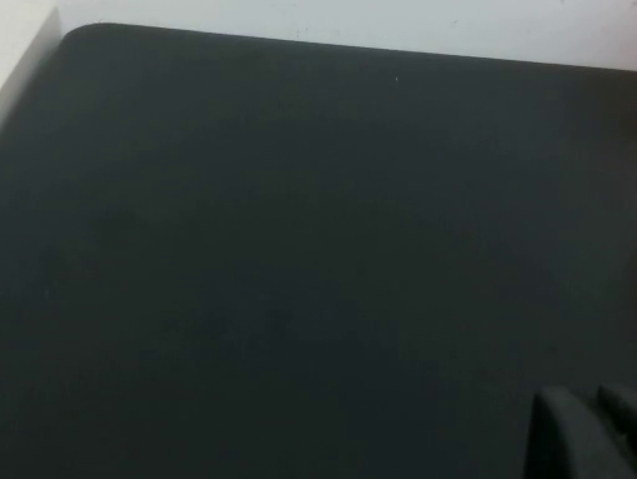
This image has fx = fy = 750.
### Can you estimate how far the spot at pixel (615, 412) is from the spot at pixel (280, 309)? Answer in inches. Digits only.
11.0

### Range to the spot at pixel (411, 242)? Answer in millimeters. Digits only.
420

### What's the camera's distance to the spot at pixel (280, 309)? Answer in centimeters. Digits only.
37.3

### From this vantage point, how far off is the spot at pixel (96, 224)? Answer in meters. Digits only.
0.408

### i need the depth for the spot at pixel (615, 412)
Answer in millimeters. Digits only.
101

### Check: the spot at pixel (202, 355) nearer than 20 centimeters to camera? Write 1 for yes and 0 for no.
0

